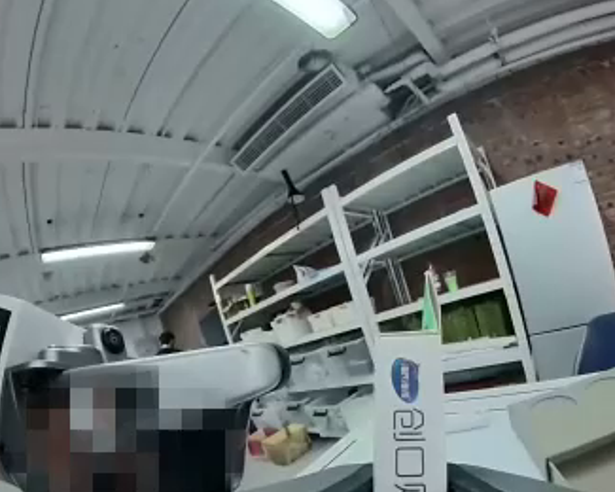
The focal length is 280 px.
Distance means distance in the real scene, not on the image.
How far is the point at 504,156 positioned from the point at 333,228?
1380mm

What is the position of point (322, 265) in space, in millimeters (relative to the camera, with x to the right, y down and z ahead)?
(150, 202, 3023)

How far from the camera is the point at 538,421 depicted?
0.895ft

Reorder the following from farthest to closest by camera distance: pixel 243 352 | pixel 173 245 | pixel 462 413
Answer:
pixel 173 245 → pixel 462 413 → pixel 243 352

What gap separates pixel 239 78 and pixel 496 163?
1958mm

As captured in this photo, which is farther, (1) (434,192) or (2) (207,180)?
(2) (207,180)

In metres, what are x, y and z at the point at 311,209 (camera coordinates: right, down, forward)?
(0.034, -0.391, 3.187)

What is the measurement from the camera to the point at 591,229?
0.97m

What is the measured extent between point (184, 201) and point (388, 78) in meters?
2.52

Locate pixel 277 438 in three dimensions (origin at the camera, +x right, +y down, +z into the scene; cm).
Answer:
(-38.7, 171.6, 234.3)

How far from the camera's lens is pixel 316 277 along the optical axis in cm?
223.9

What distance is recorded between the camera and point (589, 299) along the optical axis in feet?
3.10

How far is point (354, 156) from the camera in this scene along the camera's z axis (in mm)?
2805

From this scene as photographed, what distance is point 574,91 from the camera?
4.709 ft

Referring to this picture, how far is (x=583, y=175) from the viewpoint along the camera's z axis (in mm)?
1010

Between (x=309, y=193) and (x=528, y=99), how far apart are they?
2233 millimetres

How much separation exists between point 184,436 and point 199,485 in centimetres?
2.8

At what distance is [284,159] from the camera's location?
8.897 ft

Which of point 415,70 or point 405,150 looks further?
point 405,150

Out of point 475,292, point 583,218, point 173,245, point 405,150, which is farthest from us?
point 173,245

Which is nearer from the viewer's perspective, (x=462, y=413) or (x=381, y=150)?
(x=462, y=413)

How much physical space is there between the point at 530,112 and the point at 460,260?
4.144 ft

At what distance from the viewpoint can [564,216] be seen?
1071 millimetres
